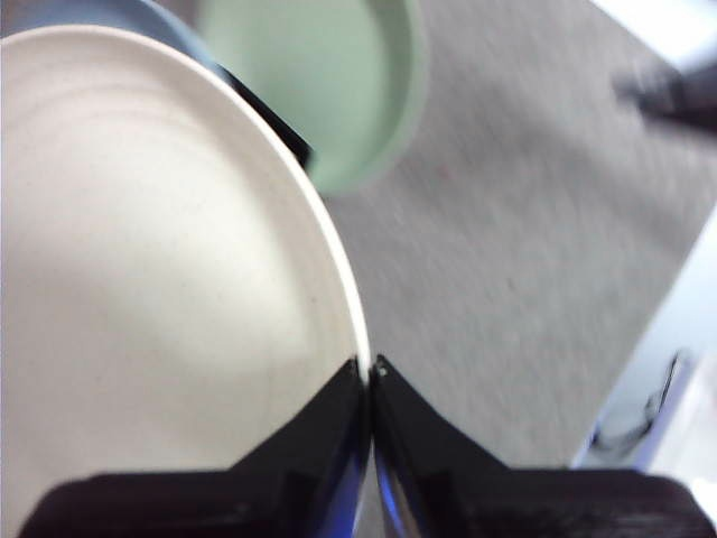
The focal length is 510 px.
Of the spot at x=551, y=96 and the spot at x=407, y=426, the lower depth value goes to the spot at x=407, y=426.
The spot at x=150, y=337 is at a depth of 6.4 in.
The actual distance between the spot at x=551, y=96 and the spot at x=596, y=322 is close to 11.7 in.
In camera coordinates, the spot at x=469, y=242 has a depth of 19.0 in.
Out of the spot at x=596, y=322 and the spot at x=5, y=324, the one further from the camera is the spot at x=596, y=322.
The distance of the spot at x=150, y=337 from the spot at x=5, y=324 is about 2.2 in.
From where the picture was taken, the spot at x=54, y=224 is about 6.5 in away.
The vector from the spot at x=469, y=242 to the spot at x=54, y=224 has a length of 14.7 in.
